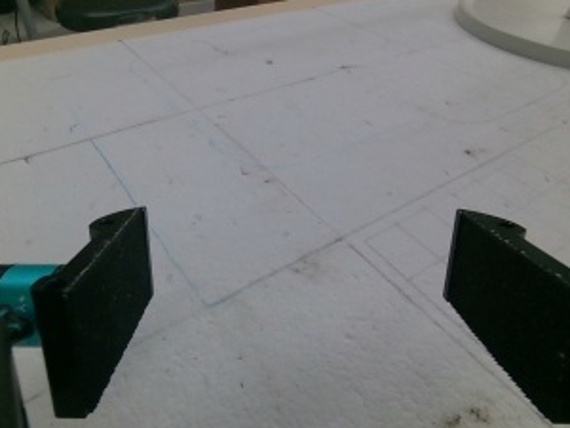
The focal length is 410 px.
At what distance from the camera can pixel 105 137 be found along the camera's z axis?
0.216 m

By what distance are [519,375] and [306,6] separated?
412mm

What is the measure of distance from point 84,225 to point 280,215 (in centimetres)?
8.3

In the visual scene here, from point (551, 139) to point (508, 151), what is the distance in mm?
36

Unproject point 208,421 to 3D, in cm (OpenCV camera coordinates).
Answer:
(-2.2, 5.9, 11.6)

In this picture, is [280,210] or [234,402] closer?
[234,402]

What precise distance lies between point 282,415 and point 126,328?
59mm

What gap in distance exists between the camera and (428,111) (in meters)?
0.266

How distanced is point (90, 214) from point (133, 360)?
0.074 m

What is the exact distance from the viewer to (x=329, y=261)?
16.5 cm

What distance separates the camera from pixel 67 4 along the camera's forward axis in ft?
3.195

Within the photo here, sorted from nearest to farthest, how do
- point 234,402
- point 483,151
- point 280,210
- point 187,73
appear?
point 234,402
point 280,210
point 483,151
point 187,73

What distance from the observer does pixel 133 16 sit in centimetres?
97.3

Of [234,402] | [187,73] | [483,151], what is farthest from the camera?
[187,73]

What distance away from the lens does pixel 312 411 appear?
0.121m

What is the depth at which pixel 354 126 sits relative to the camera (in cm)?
24.4

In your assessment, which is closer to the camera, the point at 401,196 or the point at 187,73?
the point at 401,196

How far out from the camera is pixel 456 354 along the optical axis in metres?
0.140

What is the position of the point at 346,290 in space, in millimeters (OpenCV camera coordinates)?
(23, 28, 155)

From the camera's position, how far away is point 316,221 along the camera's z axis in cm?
18.2

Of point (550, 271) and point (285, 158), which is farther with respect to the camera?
point (285, 158)

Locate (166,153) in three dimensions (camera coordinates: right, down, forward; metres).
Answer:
(-0.062, -0.031, 0.210)

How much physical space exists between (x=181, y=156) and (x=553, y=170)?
19.6 centimetres
